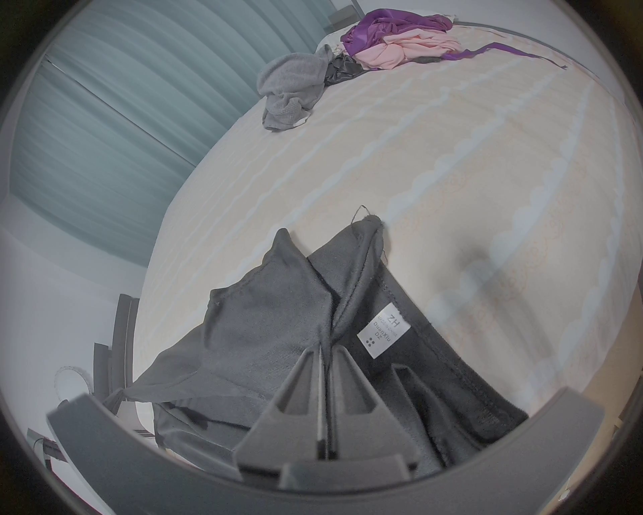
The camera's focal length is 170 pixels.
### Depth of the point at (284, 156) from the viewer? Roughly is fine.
Depth: 25 cm.

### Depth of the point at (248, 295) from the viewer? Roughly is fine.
Depth: 16 cm.

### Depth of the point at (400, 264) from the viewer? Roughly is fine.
Depth: 11 cm.

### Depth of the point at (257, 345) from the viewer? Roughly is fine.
Depth: 14 cm.

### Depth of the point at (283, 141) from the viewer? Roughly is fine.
Depth: 28 cm.

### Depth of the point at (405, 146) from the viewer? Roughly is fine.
Depth: 14 cm.

